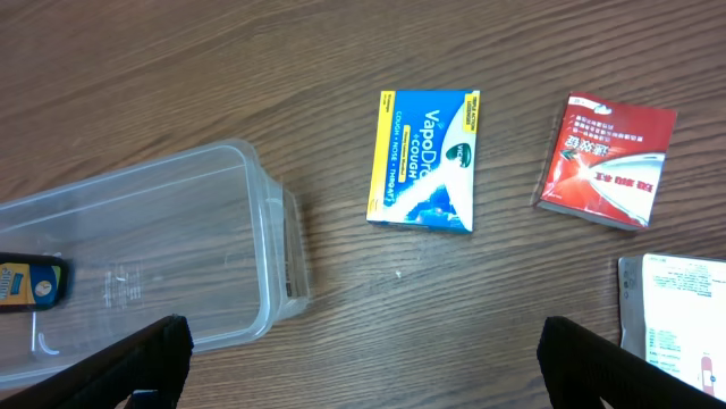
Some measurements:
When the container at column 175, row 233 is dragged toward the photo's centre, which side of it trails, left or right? Left.
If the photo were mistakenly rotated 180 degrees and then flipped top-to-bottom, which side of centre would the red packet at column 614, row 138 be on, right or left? Left.
